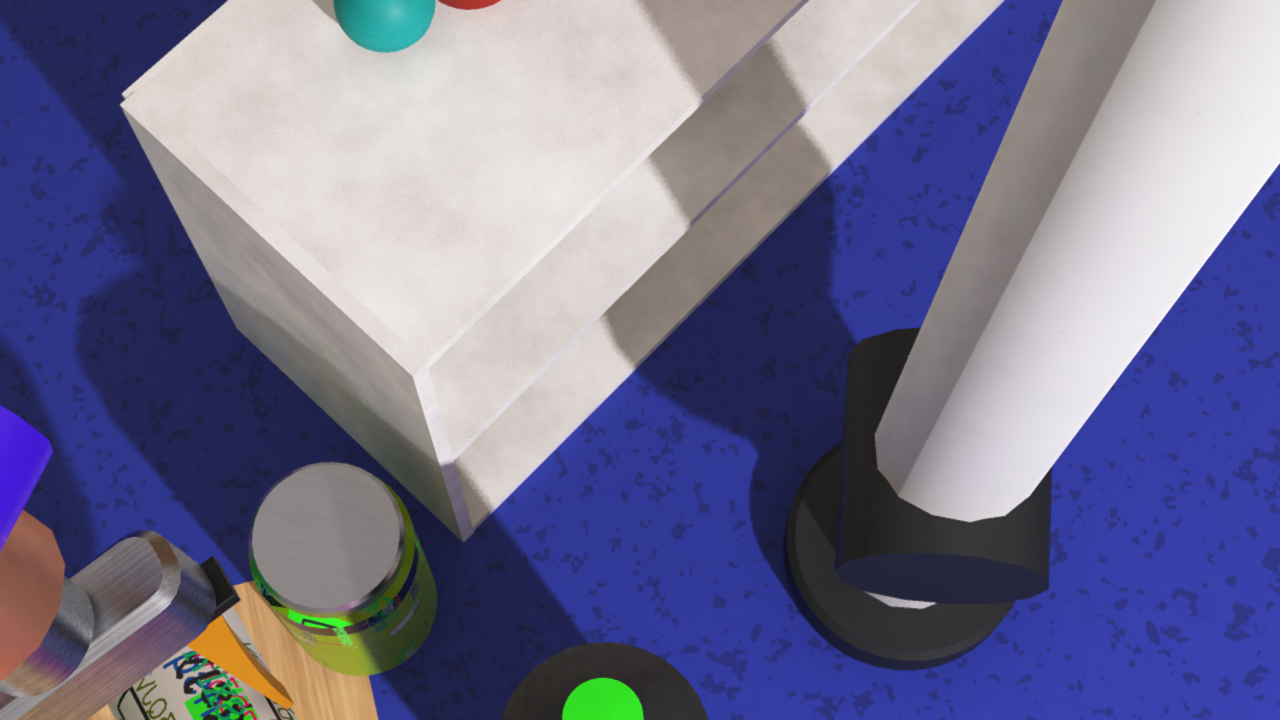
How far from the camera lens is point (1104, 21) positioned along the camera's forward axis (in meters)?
0.51

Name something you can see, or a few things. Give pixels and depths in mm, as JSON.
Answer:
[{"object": "jar", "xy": [343, 568], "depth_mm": 945}]

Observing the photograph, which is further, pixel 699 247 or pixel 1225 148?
pixel 699 247

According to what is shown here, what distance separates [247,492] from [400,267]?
0.30 m

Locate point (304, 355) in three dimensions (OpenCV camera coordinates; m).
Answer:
(-0.166, -0.002, 1.024)

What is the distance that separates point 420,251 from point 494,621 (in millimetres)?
297

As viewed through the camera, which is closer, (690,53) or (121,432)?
(690,53)

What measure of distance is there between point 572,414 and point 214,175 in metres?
0.31

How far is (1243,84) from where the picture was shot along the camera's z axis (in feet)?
1.62

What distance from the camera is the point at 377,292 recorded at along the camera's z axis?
2.788 ft

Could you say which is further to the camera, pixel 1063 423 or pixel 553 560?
pixel 553 560

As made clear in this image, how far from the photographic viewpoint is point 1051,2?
3.972 ft

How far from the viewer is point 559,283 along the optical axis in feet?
3.27

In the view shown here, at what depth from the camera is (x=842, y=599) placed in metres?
1.06

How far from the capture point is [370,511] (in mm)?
954

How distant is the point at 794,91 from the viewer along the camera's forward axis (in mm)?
1031

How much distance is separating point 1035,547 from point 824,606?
0.588 ft

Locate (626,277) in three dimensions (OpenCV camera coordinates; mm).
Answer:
(-7, -40, 998)
